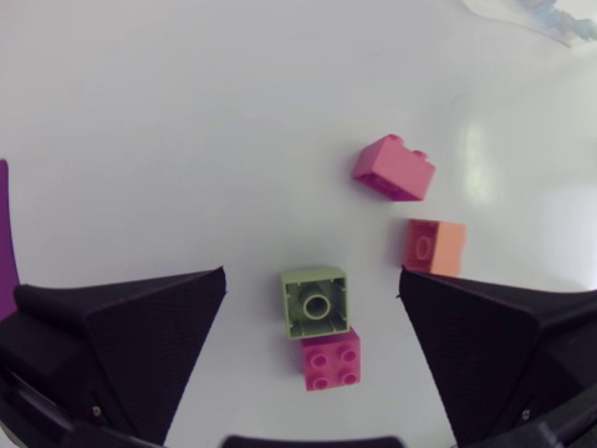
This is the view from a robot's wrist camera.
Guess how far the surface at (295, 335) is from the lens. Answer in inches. 5.3 inches.
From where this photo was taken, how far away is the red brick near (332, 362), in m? Roughly 0.140 meters.
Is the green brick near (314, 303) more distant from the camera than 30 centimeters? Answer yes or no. no
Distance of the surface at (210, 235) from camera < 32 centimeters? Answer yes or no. yes
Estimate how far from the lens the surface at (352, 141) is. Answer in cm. Approximately 15.2 centimeters.
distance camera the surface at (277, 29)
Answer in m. Its depth is about 0.142 meters.
